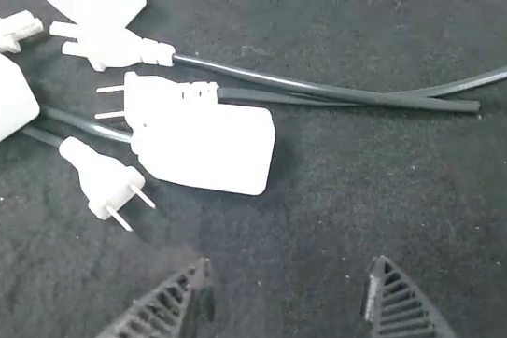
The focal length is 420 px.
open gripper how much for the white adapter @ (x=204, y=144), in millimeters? About 33mm
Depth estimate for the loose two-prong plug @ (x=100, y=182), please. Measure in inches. About 6.8in
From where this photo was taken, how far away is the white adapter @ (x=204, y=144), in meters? About 0.164m
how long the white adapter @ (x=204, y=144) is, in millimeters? About 58mm
